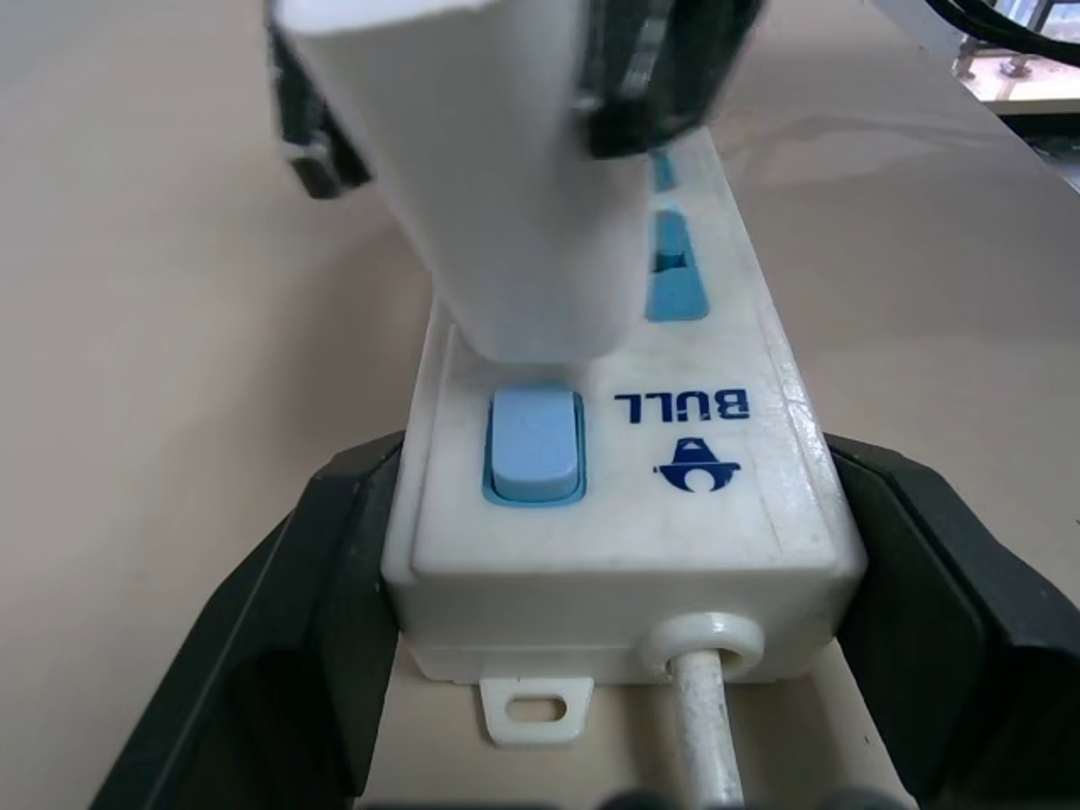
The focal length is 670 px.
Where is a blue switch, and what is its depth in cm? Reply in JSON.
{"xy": [535, 442], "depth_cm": 8.5}
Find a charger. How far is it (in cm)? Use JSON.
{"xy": [491, 188], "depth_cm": 5.7}
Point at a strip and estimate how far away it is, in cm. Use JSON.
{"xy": [709, 490], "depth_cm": 8.3}
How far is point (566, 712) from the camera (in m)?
0.091
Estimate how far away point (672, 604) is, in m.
0.080
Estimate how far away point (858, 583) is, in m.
0.077
